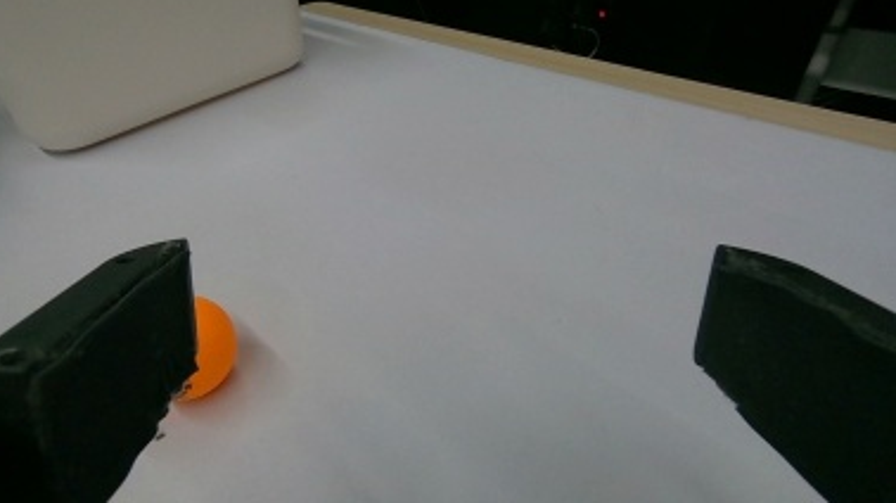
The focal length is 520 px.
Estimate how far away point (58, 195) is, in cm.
33.7
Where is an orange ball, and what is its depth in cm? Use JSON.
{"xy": [214, 326], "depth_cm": 19.6}
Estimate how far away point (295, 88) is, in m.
0.445
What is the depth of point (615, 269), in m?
0.240
